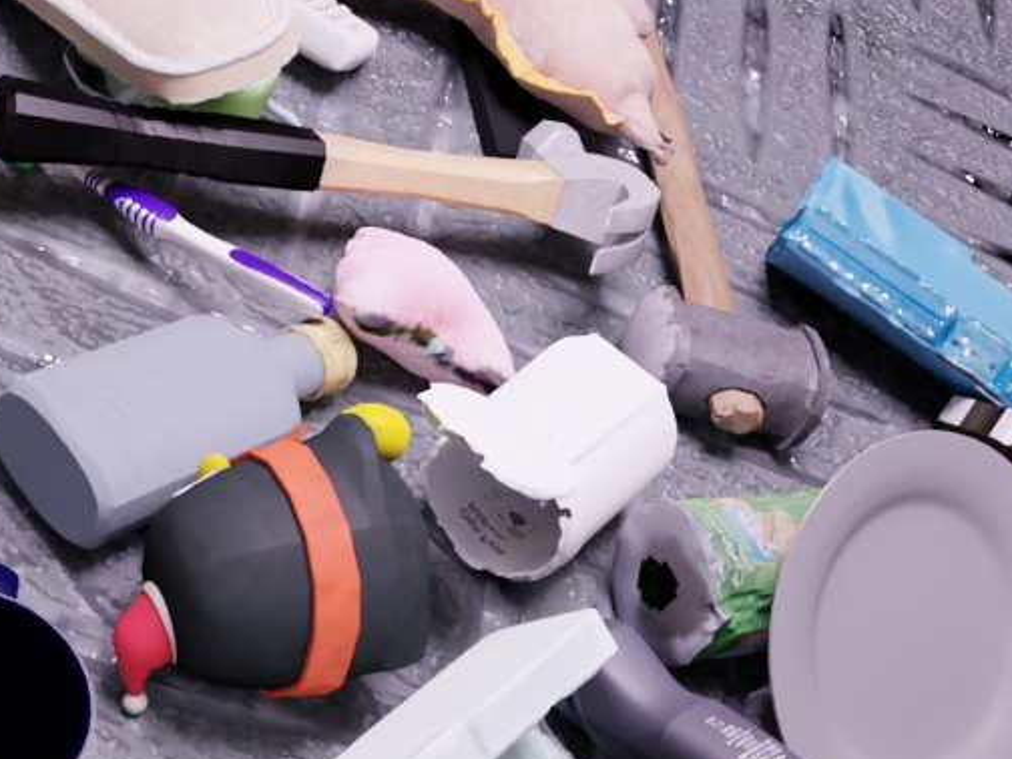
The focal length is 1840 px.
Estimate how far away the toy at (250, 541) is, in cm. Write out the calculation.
Edges: (116, 623), (429, 623)
Physical size parallel to the image plane ≈ 11.7 cm
Apparent size = 429 − 116 = 313 px
Depth = focal length × physical size / apparent size = 1840 × 11.7 / 313 = 68.8 cm
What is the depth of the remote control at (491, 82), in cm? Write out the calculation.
Edges: (457, 20), (496, 157)
Physical size parallel to the image plane ≈ 8.0 cm
Apparent size = √((496 − 457)² + (157 − 20)²) = 142 px
Depth = focal length × physical size / apparent size = 1840 × 8.0 / 142 = 103.7 cm
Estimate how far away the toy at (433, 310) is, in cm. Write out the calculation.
Edges: (339, 260), (514, 371)
Physical size parallel to the image plane ≈ 9.5 cm
Apparent size = √((514 − 339)² + (371 − 260)²) = 207 px
Depth = focal length × physical size / apparent size = 1840 × 9.5 / 207 = 84.4 cm
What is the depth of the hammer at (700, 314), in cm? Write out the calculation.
Edges: (647, 46), (830, 386)
Physical size parallel to the image plane ≈ 20.9 cm
Apparent size = √((830 − 647)² + (386 − 46)²) = 386 px
Depth = focal length × physical size / apparent size = 1840 × 20.9 / 386 = 99.6 cm
